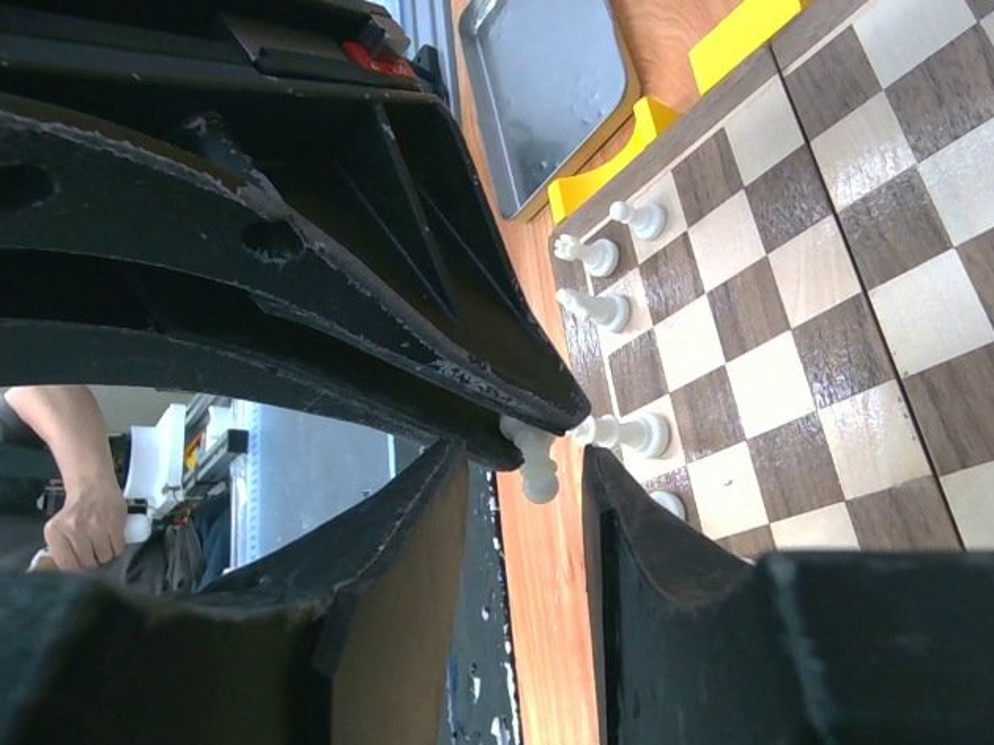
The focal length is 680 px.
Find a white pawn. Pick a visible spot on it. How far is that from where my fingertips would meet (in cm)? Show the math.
Where the fingertips would meet: pixel (522, 456), depth ≈ 14.9 cm
White pawn: pixel (646, 219), depth ≈ 28.9 cm
Forward = object depth − fingertip depth = 28.9 − 14.9 = 14.0 cm
Right of the fingertips ≈ 4.8 cm
Down from the fingertips ≈ -8.4 cm
Distance = √(forward² + right² + down²) = √(14.0² + 4.8² + (-8.4)²) = 17.0 cm
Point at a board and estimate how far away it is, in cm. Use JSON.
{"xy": [920, 342], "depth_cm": 20.2}
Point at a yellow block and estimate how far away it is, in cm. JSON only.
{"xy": [577, 188], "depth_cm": 35.3}
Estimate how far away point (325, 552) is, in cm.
8.4
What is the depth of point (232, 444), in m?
0.835
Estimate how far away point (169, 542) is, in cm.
107.4
